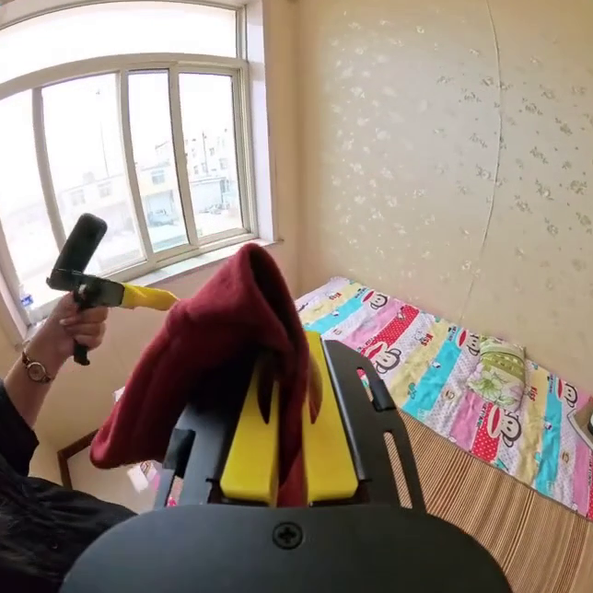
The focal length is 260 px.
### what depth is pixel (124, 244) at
1.30 m.

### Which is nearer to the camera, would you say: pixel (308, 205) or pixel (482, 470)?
Pixel (482, 470).

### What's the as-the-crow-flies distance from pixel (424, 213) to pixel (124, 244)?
1.71 m.

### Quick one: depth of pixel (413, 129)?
1.20 m.

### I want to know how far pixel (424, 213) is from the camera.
1.34 m.

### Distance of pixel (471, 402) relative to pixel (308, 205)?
1.62 m.

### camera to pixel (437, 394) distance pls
0.93 m.

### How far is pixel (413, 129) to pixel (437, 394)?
1.36 m.

